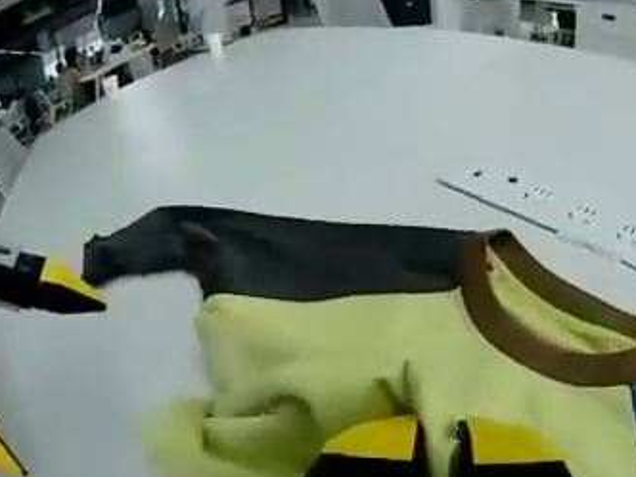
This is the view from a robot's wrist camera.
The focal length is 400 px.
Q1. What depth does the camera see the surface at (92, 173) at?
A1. 24.9 inches

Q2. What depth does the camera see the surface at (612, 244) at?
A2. 9.1 inches

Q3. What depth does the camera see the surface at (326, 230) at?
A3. 12.6 inches

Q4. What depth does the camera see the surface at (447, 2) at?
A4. 87.8 inches

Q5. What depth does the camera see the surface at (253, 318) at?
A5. 9.6 inches

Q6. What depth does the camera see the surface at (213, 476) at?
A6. 6.8 inches

